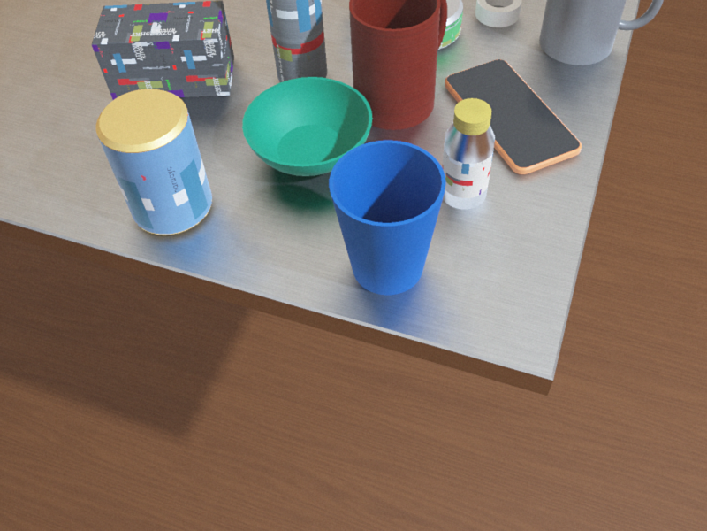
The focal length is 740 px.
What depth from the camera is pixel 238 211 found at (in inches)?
26.52

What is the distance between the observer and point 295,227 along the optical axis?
2.166ft

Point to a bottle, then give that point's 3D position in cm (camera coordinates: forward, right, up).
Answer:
[468,154], at (61.0, 9.6, 9.2)

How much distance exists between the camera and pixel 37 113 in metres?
0.765

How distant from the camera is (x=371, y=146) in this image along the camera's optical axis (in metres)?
0.570

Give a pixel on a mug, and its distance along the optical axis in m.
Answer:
(397, 57), 0.660 m

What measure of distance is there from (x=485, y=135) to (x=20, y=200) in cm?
43.3

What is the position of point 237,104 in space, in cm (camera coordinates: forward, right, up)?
(76.1, -12.0, 16.6)

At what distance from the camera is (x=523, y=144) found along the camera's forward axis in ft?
2.292

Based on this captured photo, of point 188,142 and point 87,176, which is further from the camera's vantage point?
point 87,176

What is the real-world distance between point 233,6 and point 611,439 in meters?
0.887

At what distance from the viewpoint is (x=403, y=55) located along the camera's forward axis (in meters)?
0.658

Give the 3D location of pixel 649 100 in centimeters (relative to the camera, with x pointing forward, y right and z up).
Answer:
(169.4, 68.0, 37.9)

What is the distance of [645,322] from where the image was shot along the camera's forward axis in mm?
1342

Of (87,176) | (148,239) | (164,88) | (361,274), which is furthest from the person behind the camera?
(164,88)

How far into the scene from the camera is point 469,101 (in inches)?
23.84

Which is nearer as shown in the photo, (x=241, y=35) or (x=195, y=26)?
(x=195, y=26)

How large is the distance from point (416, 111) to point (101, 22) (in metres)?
0.327

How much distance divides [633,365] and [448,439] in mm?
357
